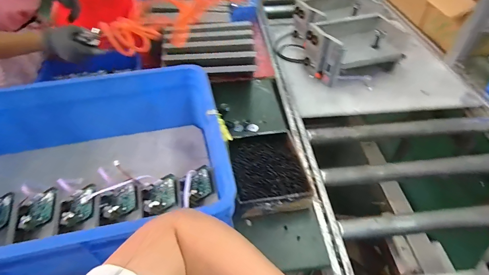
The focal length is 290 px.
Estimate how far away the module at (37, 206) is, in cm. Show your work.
Endpoints: (56, 188), (17, 229)
True size ≈ 11.2 cm
Apparent size = √((56 - 17)² + (229 - 188)²) = 57 px
Depth = focal length · true size / apparent size = 290 · 11.2 / 57 = 57.0 cm
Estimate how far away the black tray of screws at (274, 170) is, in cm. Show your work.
Endpoints: (262, 134), (274, 213)
True size ≈ 19.3 cm
Apparent size = √((274 - 262)² + (213 - 134)²) = 80 px
Depth = focal length · true size / apparent size = 290 · 19.3 / 80 = 70.0 cm
